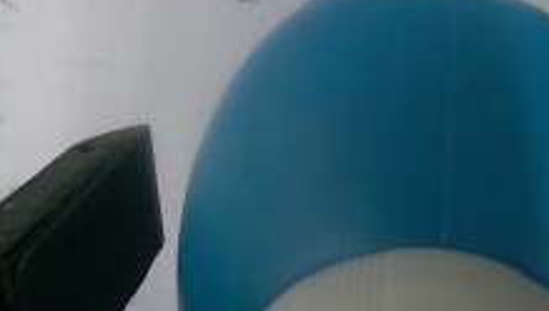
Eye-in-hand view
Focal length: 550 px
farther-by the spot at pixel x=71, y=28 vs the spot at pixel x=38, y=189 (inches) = 5.8
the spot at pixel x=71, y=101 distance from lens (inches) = 9.4
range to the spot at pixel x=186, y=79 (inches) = 8.9
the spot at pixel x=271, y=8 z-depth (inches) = 8.3
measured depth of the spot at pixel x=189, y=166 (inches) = 9.4
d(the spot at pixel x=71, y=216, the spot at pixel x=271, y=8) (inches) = 6.0
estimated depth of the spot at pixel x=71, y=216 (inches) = 3.0
